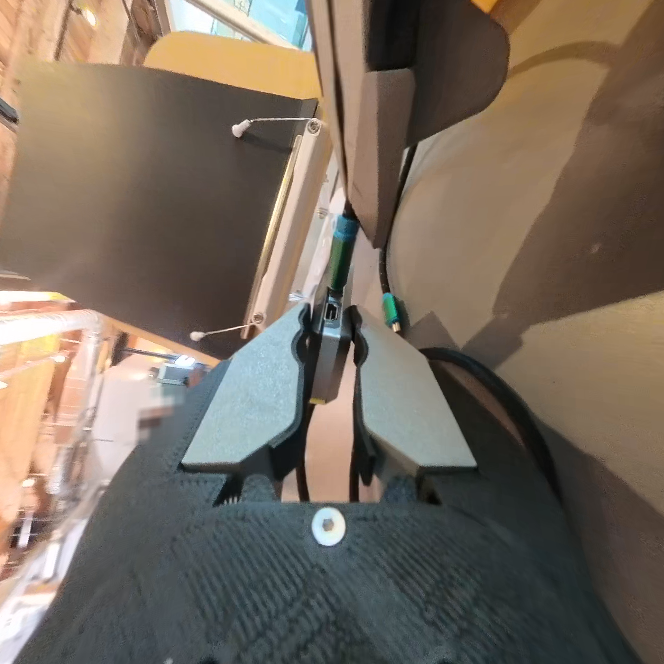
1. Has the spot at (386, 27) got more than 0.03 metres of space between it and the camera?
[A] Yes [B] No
A
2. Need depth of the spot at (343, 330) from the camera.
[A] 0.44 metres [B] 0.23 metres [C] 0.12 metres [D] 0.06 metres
C
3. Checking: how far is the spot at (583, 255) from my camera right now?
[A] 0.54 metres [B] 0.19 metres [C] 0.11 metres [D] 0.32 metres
C
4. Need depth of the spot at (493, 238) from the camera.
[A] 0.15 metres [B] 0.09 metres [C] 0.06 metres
A
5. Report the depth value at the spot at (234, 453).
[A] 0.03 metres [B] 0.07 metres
B
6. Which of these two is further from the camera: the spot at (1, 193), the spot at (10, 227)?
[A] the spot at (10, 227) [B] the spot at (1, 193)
B
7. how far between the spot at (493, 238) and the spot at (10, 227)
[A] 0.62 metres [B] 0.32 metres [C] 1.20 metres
A
